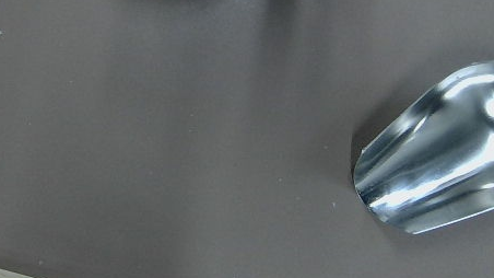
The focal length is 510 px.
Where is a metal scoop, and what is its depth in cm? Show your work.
Location: (450, 162)
Edge pixels: (429, 90), (472, 216)
Apparent span = √((472 - 429)² + (216 - 90)²) = 133 px
Actual span ≈ 9.2 cm
Depth = focal length · actual span / apparent span = 510 · 9.2 / 133 = 35.3 cm
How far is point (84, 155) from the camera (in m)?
0.387
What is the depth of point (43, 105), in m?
0.396
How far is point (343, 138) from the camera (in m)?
0.387
